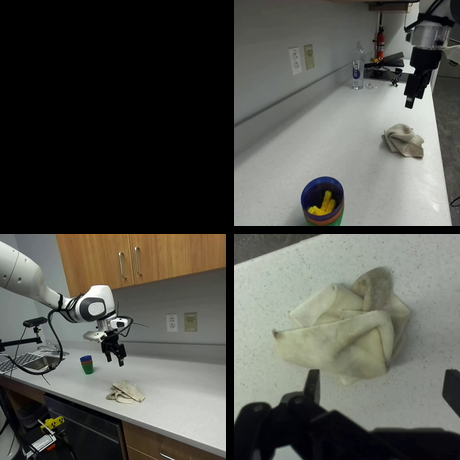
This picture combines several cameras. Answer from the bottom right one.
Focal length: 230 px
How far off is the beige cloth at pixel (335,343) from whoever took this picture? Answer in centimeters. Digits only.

33.2

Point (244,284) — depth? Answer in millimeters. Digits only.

299

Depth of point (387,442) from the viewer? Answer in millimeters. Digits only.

85

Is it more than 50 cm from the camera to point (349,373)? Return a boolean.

false

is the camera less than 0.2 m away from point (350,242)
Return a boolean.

false

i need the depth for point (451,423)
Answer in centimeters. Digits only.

39.5

